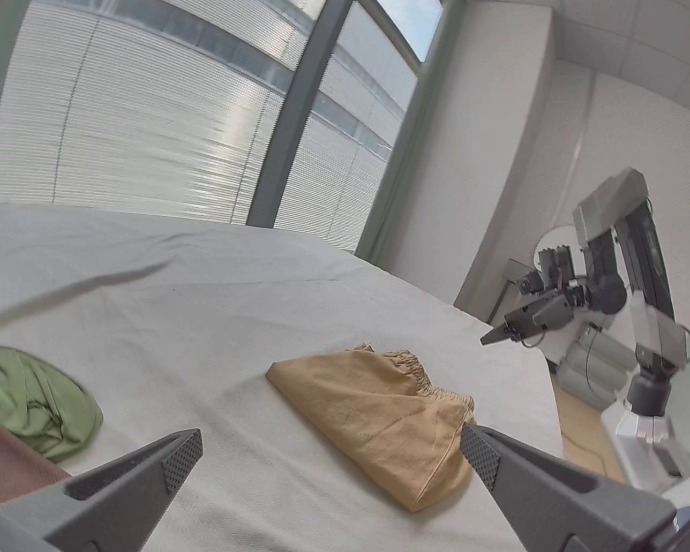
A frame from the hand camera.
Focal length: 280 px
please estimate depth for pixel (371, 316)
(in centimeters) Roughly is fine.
around 72cm
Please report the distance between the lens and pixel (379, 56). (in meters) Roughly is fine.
around 1.70m
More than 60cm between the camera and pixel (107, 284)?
no
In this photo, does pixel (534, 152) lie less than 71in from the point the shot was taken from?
no
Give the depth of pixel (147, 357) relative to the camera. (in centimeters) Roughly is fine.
around 29cm
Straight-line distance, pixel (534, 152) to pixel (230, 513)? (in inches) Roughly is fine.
around 125in
